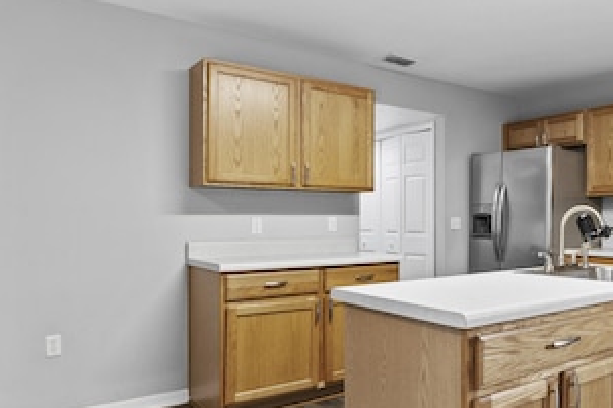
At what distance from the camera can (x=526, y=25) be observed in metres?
3.54

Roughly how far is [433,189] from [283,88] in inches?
77.1

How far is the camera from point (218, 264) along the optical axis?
133 inches

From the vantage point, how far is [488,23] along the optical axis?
3548mm

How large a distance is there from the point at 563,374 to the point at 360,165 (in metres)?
2.62

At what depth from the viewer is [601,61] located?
4.23 meters

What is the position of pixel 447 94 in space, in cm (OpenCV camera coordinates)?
(134, -103, 510)

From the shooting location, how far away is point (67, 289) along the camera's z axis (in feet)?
11.7

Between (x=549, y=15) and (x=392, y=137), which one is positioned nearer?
(x=549, y=15)

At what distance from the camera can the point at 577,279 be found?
2.07 m

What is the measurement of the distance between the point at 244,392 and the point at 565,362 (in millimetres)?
2117

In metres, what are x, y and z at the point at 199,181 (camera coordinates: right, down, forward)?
(-0.61, -0.14, 3.73)

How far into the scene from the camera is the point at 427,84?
196 inches

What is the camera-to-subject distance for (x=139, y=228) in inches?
147

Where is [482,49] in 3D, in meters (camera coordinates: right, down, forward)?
(1.34, -1.18, 4.10)

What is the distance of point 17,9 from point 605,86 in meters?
4.37

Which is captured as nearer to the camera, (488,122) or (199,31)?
(199,31)

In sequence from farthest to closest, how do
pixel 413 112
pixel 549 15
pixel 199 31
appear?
pixel 413 112
pixel 199 31
pixel 549 15

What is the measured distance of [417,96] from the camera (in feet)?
16.1

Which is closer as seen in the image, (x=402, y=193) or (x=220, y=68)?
(x=220, y=68)

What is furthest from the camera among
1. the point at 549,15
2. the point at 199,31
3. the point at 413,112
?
the point at 413,112

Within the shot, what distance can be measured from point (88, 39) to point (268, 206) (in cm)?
145

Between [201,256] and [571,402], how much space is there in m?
2.69
